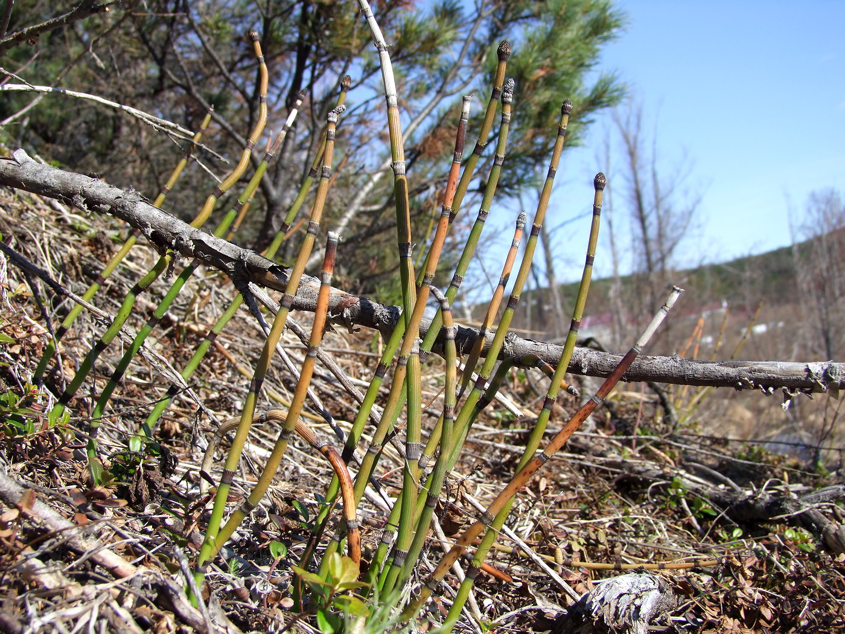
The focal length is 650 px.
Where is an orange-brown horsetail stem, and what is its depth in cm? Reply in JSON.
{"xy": [536, 462], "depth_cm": 42.0}
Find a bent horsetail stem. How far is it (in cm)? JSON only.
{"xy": [265, 363], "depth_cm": 39.9}
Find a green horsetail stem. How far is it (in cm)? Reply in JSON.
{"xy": [399, 328], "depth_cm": 43.3}
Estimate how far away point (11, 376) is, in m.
0.63
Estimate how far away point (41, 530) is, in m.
0.41
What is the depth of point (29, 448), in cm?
51.6
